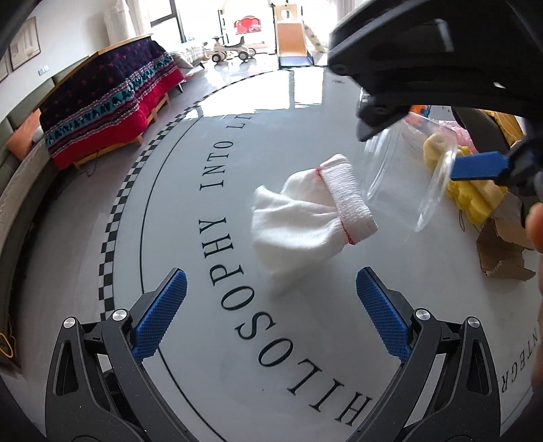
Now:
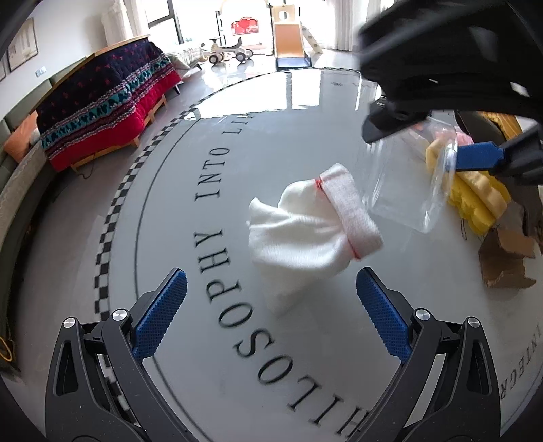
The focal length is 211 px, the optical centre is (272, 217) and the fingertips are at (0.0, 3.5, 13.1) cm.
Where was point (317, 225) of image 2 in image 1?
[315, 210]
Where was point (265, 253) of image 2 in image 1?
[266, 234]
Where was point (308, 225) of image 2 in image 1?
[306, 210]
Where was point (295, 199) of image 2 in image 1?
[297, 186]
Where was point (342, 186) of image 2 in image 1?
[340, 173]
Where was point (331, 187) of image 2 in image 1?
[330, 174]
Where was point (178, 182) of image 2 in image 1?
[182, 174]
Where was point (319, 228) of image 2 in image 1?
[316, 212]
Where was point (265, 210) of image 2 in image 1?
[268, 196]
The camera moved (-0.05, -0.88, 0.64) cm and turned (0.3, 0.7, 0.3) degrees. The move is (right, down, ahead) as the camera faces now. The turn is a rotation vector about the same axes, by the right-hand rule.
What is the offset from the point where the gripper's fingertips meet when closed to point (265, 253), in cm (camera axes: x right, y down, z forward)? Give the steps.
Same point in image 1: (266, 234)
Lens distortion: small
Corrected for the turn = (266, 234) rotated by (-0.3, -0.7, -0.3) degrees = (264, 235)
Disparity in y = 235 − 253 = -18 px
Pixels from centre = 235 − 217 = 18 px
Depth = (focal length × move down − pixels from centre × move ahead) / disparity = (211 × (-0.88) − 18 × 0.64) / (-18) = (-185.68 − 11.52) / (-18) = -197.2 / (-18) = 11.0 cm
Right of the camera = (x − centre x) × depth / focal length = (265 − 272) × 11.0 / 211 = -0.4 cm
Down from the camera = (y − centre y) × depth / focal length = (253 − 217) × 11.0 / 211 = 1.9 cm
From the fingertips = (right, down, depth) − fingertips = (-0.4, 1.9, 11.0) − (0.0, 3.5, 13.1) = (-0.4, -1.6, -2.1) cm
Would closing now pinch that exact spot? no
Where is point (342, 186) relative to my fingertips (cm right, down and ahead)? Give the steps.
Same point in image 1: (340, 173)
Lens distortion: too large to triangulate
Estimated depth ≈ 11.6 cm
Right of the camera ≈ 4.1 cm
Down from the camera ≈ -1.8 cm
From the fingertips = (right, down, depth) − fingertips = (4.1, -1.8, 11.6) − (0.0, 3.5, 13.1) = (4.1, -5.3, -1.5) cm
Would closing now pinch that exact spot? no
